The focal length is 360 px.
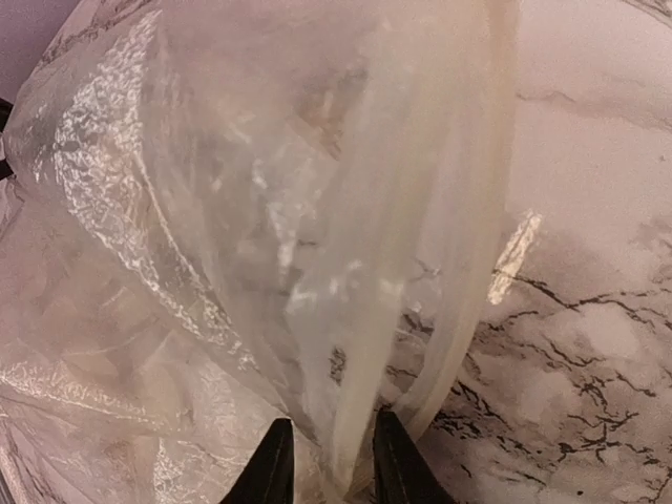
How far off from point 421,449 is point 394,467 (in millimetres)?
28

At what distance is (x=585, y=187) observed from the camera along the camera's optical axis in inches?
3.51

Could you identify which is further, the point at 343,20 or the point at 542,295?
the point at 343,20

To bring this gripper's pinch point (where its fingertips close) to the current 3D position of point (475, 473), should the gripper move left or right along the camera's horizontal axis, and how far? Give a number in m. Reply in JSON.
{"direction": "right", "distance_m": 0.041}

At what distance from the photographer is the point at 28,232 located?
0.643 feet

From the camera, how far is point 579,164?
9.1 cm

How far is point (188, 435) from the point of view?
0.12 metres

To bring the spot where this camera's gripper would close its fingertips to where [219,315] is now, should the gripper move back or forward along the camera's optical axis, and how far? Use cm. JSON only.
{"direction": "forward", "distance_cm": 3.2}

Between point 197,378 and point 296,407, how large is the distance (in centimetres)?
4.2

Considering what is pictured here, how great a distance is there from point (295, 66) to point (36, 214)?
207 millimetres

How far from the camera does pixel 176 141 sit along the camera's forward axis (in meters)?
0.16

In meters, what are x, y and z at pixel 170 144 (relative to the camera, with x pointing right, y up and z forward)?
(-0.075, 0.050, 0.157)

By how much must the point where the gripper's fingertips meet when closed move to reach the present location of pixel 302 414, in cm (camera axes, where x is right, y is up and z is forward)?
(-0.9, 0.0, 1.2)

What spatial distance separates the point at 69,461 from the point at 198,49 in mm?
241

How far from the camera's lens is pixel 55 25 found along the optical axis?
0.39 m

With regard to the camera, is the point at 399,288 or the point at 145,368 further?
the point at 145,368

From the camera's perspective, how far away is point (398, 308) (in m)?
0.10

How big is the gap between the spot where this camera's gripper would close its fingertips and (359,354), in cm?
2.5

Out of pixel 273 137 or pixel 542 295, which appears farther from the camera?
pixel 273 137

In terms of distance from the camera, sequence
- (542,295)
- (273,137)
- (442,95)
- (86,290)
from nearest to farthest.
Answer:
(542,295) → (442,95) → (273,137) → (86,290)

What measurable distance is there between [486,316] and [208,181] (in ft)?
0.38

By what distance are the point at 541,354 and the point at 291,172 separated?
10.1cm

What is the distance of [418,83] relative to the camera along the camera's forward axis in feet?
0.39

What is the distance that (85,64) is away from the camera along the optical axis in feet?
0.79

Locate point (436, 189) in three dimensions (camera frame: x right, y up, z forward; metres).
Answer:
(0.033, 0.018, 0.107)

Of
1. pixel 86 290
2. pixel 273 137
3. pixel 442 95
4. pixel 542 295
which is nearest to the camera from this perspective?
pixel 542 295

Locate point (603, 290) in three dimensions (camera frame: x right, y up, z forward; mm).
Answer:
(78, -12, 82)
